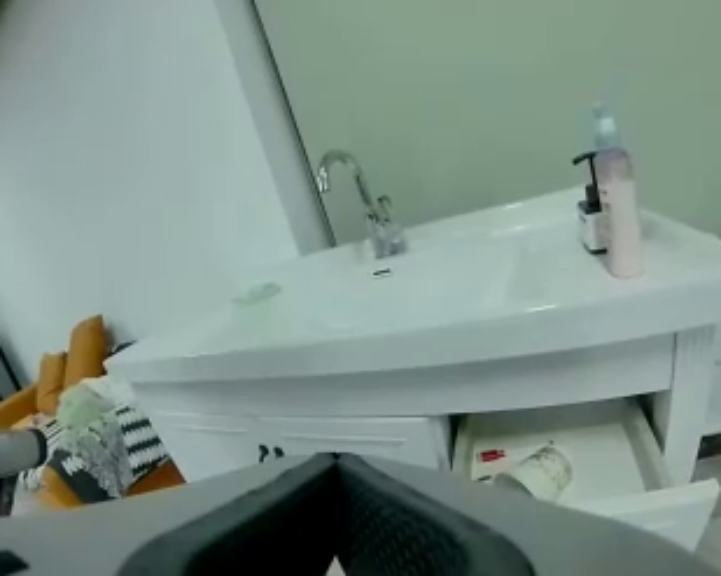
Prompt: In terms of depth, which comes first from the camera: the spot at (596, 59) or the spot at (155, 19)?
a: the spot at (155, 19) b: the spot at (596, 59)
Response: b

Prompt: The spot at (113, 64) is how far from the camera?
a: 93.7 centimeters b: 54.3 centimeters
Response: a

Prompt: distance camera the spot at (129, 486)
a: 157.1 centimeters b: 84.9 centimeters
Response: b

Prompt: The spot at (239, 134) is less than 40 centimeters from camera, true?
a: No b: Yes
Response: a

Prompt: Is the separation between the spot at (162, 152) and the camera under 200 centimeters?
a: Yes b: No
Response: a

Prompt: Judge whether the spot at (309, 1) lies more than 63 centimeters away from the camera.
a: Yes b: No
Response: a

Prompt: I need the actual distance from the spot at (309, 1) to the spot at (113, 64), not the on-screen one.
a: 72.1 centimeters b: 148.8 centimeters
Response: a

